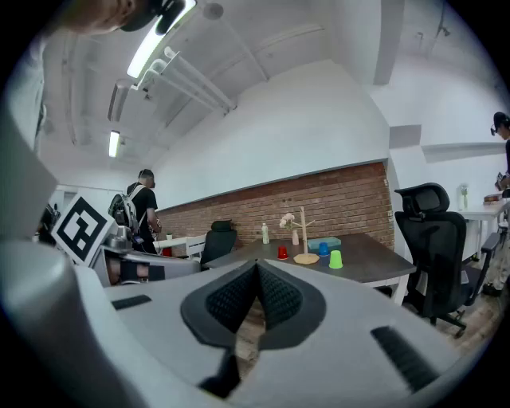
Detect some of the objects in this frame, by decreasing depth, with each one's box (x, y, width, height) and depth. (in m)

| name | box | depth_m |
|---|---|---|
| black office chair | [200, 220, 37, 45] | 1.474 |
| white bottle | [261, 223, 8, 21] | 1.241 |
| teal box | [308, 237, 33, 18] | 0.813 |
| red plastic cup | [277, 245, 11, 15] | 0.770 |
| blue plastic cup | [319, 242, 10, 15] | 0.684 |
| green plastic cup | [329, 250, 14, 19] | 0.508 |

